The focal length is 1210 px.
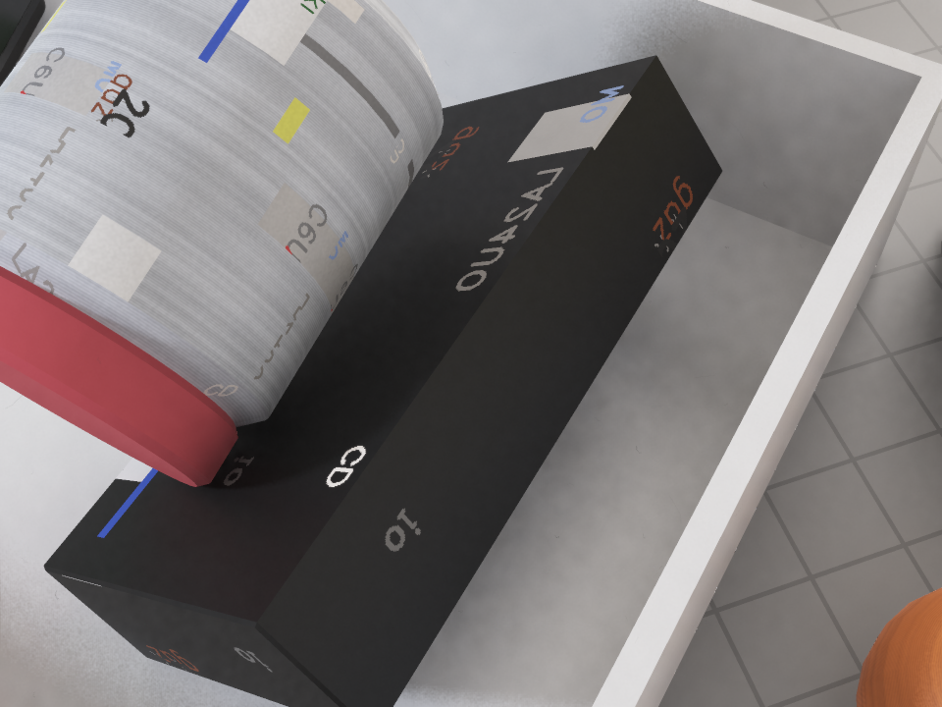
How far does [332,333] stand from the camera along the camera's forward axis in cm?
28.6

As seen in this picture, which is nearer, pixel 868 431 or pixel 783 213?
pixel 868 431

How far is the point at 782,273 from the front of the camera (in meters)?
0.364

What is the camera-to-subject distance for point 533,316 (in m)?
0.266

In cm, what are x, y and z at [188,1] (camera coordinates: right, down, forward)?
(-5.4, -6.7, 23.1)

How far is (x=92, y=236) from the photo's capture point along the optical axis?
0.715 ft

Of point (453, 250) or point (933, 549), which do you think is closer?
point (453, 250)

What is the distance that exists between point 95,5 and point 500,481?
0.126 meters

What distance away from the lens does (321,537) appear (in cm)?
22.7

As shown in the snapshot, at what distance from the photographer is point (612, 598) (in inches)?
12.08

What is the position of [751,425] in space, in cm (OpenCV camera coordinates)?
(5.8, 1.5, 25.1)

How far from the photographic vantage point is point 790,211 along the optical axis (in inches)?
14.45

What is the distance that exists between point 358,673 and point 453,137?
15.8 cm

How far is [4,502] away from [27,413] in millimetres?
28

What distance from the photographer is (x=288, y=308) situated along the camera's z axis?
24.1cm

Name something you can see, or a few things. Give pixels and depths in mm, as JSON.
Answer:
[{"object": "box", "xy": [409, 403], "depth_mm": 242}]

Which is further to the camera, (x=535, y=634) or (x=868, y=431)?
(x=868, y=431)

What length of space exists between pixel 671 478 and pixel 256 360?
134 mm
